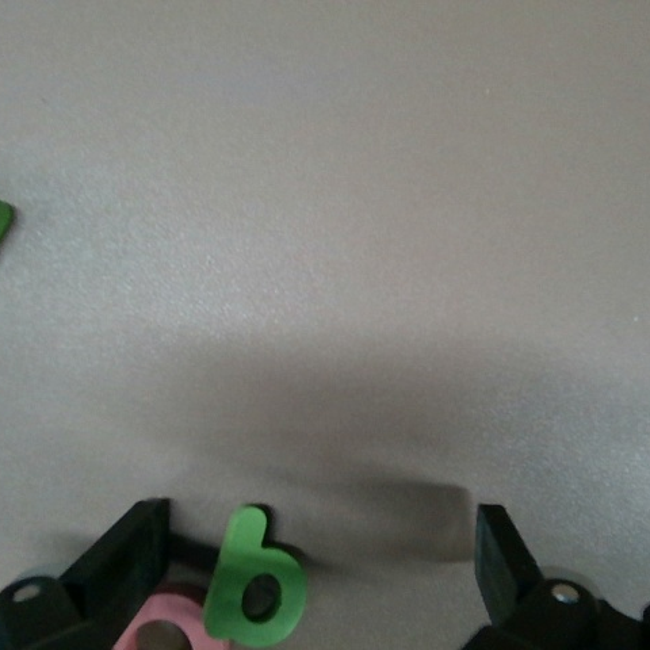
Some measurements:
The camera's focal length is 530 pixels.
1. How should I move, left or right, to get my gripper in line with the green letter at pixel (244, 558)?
left
